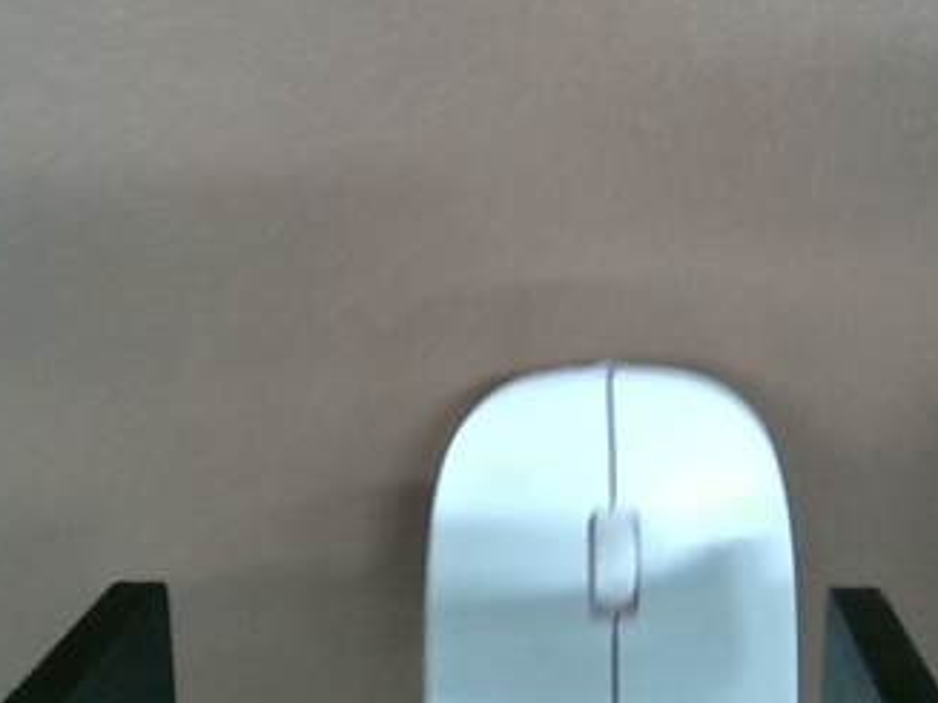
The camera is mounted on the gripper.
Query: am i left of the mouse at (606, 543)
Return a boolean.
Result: true
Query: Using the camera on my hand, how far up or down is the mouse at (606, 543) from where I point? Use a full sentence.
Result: Measured in the wrist cam image, the mouse at (606, 543)'s vertical distance from the end effector's aim line is 0.6 in up.
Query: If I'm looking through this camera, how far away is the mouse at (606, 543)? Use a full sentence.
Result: The depth of the mouse at (606, 543) is 6.5 in.
